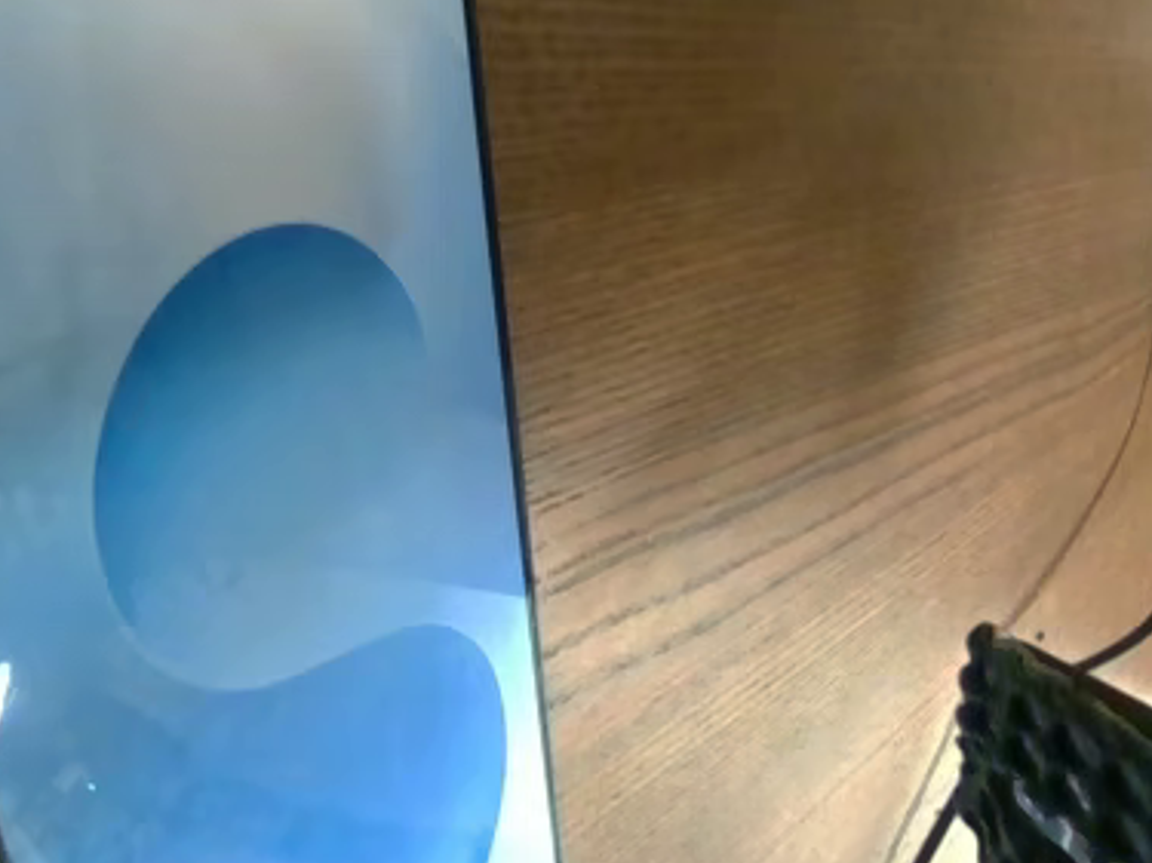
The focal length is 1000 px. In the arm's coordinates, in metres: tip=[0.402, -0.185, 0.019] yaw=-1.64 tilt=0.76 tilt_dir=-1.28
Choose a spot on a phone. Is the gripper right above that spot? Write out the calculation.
Phone: pixel (81, 133)
Spot straight below the gripper: (356, 611)
Error right in the picture ≈ -0.027 m
Error up in the picture ≈ 0.052 m
Picture right, in the arm's axes = (cos(yaw), sin(yaw)) = (cos(-1.64), sin(-1.64)) = (-0.069, -0.998)
Picture up, in the arm's axes = (-sin(yaw), cos(yaw)) = (0.998, -0.069)
Move = error right × picture right + error up × picture up = -0.027 × (-0.069, -0.998) + 0.052 × (0.998, -0.069) = (0.054, 0.023) m
New position = tip + move = (0.402, -0.185) + (0.054, 0.023) = (0.456, -0.162) m
Length of the move = √(0.054² + 0.023²) = 0.059 m
Lined up (within 0.02 m)? 0.059 ≥ 0.02, so no
